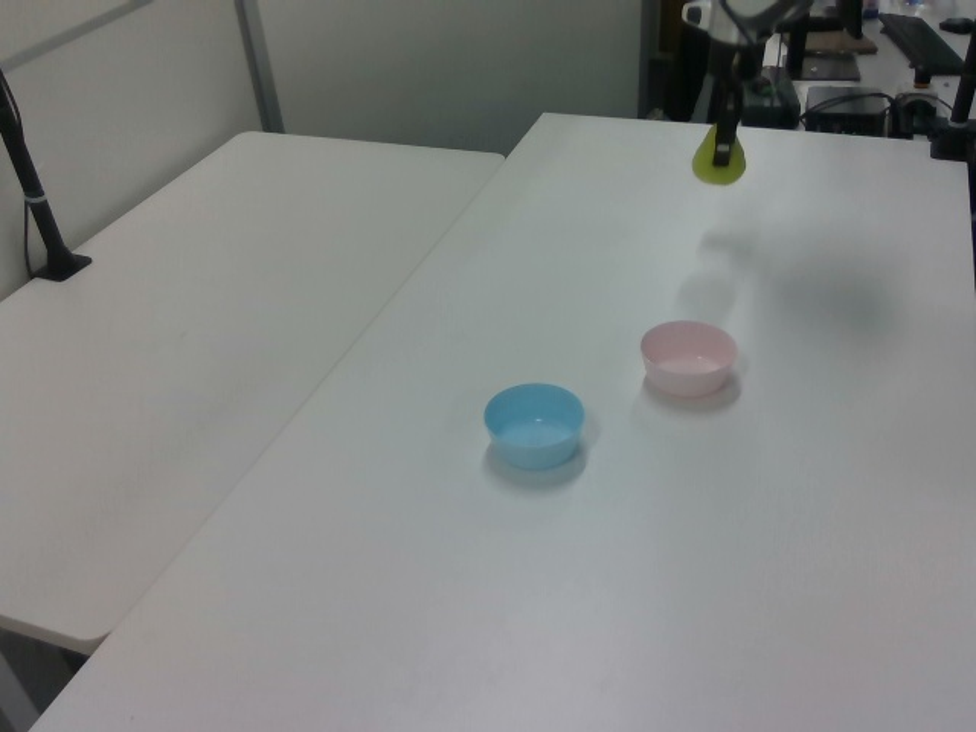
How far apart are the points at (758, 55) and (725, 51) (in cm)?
4.8
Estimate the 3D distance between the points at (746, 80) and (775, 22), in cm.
17.3
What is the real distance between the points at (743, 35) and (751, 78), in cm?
6.7
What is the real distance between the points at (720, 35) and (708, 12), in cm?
4.0
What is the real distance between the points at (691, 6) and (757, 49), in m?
0.111
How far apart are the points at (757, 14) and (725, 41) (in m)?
0.162
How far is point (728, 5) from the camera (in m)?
1.117
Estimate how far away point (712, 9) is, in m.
1.239
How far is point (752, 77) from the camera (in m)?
1.277
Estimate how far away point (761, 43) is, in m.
1.275
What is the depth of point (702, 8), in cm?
126.4
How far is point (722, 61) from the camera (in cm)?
126.7
